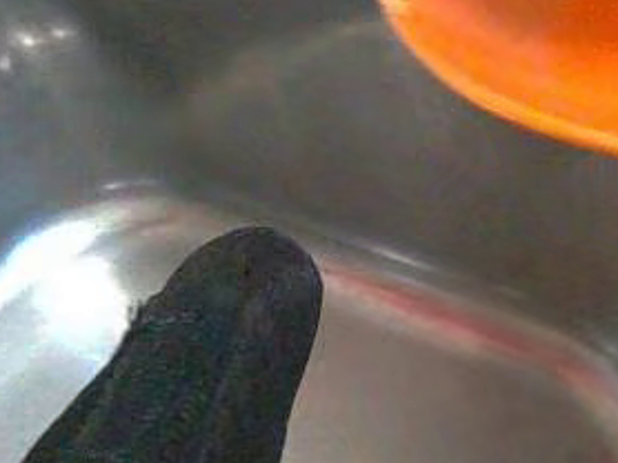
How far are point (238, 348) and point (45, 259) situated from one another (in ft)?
1.360

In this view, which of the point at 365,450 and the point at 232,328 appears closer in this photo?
the point at 232,328

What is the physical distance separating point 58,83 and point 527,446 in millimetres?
265

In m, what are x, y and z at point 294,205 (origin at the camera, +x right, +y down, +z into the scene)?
(-0.006, -0.012, 0.424)

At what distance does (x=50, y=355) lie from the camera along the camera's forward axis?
443mm

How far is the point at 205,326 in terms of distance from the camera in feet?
0.258

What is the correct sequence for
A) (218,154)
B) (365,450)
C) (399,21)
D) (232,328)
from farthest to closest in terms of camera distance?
1. (218,154)
2. (365,450)
3. (399,21)
4. (232,328)

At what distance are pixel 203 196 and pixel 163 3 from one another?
0.359 ft

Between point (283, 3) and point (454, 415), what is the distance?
0.576 ft

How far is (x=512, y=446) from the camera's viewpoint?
1.128 ft

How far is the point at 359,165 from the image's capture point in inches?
14.82

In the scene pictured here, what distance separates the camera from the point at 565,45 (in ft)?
0.676

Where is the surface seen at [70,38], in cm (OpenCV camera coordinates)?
(-10.6, -8.6, 41.5)

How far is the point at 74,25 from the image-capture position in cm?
41.1

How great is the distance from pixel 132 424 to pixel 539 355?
1.026 feet

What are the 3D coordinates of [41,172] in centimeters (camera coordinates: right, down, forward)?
(-12.9, -2.9, 45.6)

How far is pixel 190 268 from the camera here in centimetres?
9.0

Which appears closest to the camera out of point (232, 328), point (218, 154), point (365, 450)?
point (232, 328)

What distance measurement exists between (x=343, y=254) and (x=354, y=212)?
27 millimetres

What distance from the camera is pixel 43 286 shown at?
0.469m

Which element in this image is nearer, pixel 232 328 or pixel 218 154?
pixel 232 328

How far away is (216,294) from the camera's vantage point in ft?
0.275
